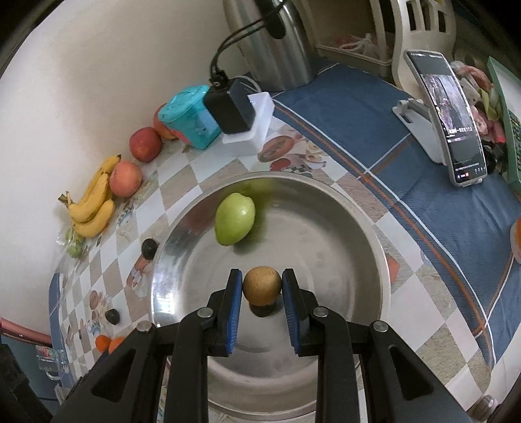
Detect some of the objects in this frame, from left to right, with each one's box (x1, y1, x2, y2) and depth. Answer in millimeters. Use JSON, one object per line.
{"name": "yellow banana", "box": [73, 199, 115, 238], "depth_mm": 331}
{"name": "yellow banana", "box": [78, 155, 121, 205], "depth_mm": 325}
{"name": "metal round tray", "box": [151, 172, 390, 420], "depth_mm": 192}
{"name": "turquoise plastic container", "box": [158, 85, 221, 150], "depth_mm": 240}
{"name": "black power adapter", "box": [203, 71, 255, 134], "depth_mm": 191}
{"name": "green fruit", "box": [215, 193, 255, 246], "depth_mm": 188}

